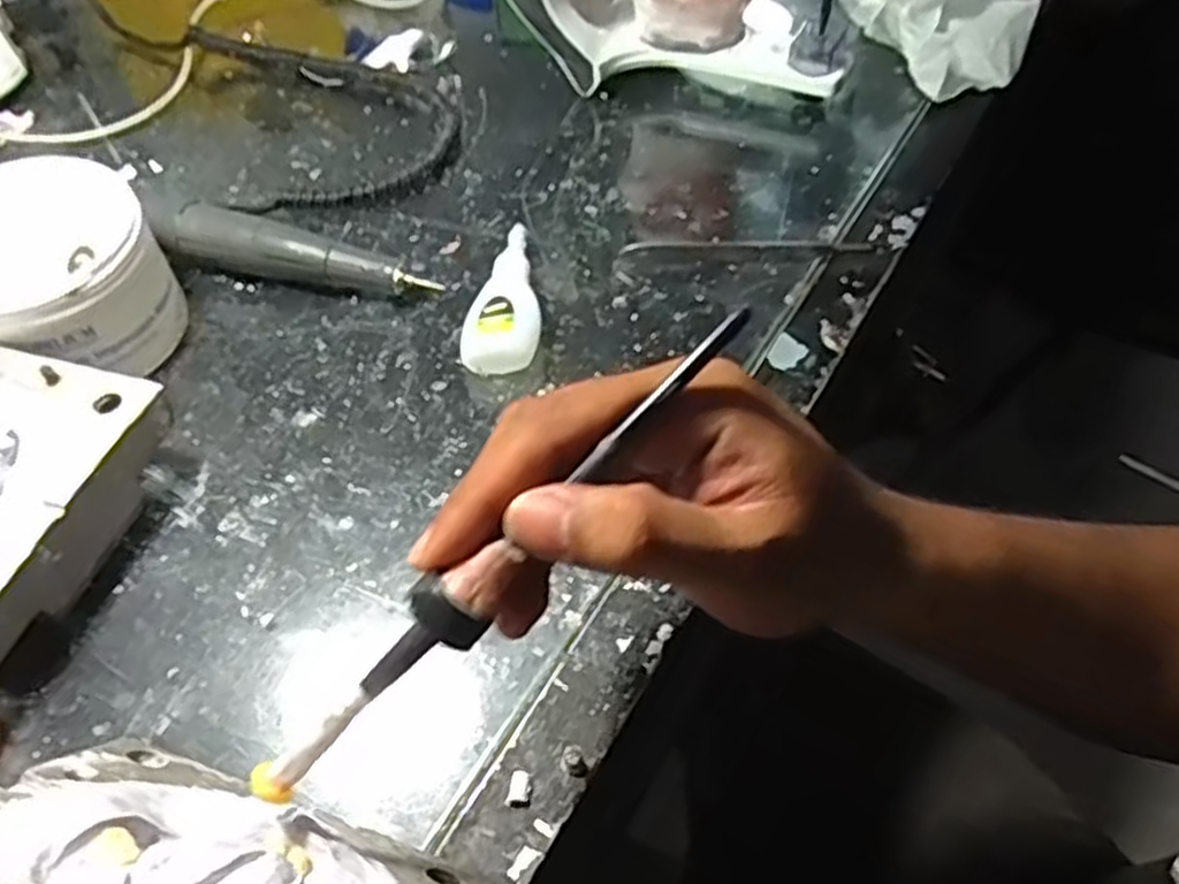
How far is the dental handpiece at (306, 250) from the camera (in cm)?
41.7
